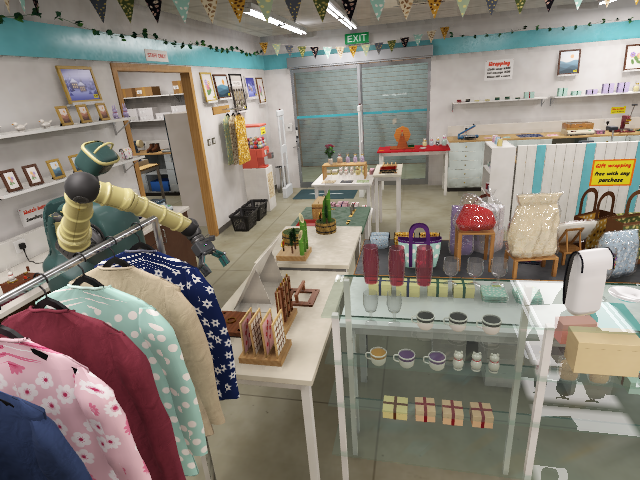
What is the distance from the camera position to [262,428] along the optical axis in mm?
2366

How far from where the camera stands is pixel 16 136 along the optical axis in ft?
8.186

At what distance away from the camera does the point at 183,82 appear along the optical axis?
4.896 meters

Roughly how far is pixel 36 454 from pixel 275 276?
1.650 meters

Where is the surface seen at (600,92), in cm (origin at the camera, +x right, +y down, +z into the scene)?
(437.1, -229.9, 632.0)

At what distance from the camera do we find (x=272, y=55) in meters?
7.120

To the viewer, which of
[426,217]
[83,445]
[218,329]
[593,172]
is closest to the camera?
[83,445]

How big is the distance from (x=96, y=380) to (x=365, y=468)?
5.361 feet

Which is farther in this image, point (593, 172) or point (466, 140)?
point (466, 140)

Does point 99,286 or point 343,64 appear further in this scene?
point 343,64

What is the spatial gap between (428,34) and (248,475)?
260.17 inches

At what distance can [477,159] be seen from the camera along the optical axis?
6550 mm

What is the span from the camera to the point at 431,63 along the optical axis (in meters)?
6.668

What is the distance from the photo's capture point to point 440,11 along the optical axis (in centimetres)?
578.0

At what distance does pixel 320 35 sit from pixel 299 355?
6.470 metres

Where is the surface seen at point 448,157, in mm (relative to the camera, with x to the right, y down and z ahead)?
(2131, -1368, 6724)

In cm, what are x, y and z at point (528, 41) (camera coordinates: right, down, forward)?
(321.4, -306.0, 625.2)

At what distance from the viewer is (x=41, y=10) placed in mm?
2930

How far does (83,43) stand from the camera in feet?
10.718

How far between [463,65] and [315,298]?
19.334 ft

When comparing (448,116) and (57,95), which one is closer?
(57,95)

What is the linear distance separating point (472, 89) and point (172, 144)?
4.823m

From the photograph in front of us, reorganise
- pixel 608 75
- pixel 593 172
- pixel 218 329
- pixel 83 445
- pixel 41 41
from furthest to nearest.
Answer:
pixel 608 75
pixel 593 172
pixel 41 41
pixel 218 329
pixel 83 445
